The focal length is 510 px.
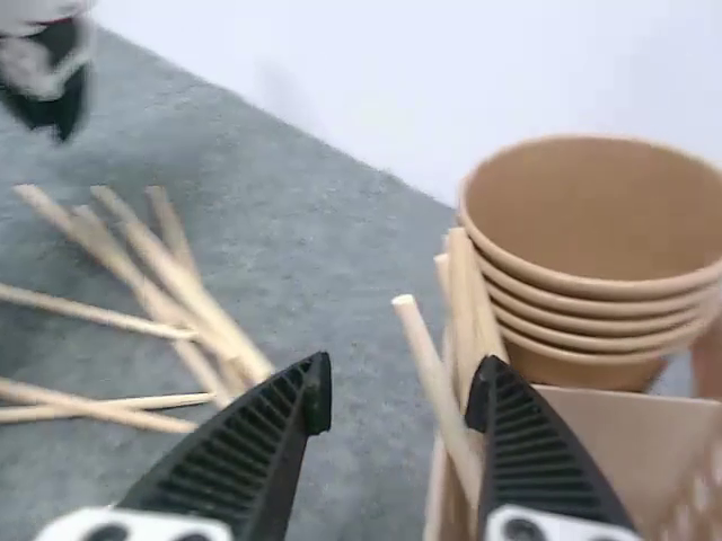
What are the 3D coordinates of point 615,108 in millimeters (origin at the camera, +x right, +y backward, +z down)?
(200, -397, -123)

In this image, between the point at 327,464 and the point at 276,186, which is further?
the point at 276,186

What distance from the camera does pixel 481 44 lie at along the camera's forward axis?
16.24 inches

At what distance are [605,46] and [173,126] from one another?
0.354m

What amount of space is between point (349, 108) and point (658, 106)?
0.262m

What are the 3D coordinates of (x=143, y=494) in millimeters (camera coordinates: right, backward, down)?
(-34, -82, 36)

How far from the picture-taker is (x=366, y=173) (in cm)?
46.1

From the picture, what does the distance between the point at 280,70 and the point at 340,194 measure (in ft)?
0.544

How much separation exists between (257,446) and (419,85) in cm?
41.5

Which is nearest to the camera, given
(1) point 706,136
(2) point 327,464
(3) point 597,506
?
(3) point 597,506

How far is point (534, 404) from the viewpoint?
109mm

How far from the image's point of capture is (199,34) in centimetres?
52.3

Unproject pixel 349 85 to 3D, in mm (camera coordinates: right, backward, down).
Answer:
(-6, -485, -173)

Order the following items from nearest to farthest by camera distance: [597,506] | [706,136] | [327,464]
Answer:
[597,506] → [327,464] → [706,136]

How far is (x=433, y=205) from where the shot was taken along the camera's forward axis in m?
0.447

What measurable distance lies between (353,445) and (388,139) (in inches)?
12.32

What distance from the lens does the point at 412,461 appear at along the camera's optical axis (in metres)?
0.278

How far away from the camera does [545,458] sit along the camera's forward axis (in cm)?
9.2

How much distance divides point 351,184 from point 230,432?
0.365 meters

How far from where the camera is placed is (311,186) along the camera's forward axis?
43.3 centimetres

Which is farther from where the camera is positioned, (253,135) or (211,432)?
(253,135)

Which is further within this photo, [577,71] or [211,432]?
[577,71]

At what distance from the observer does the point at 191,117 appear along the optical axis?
1.533 feet
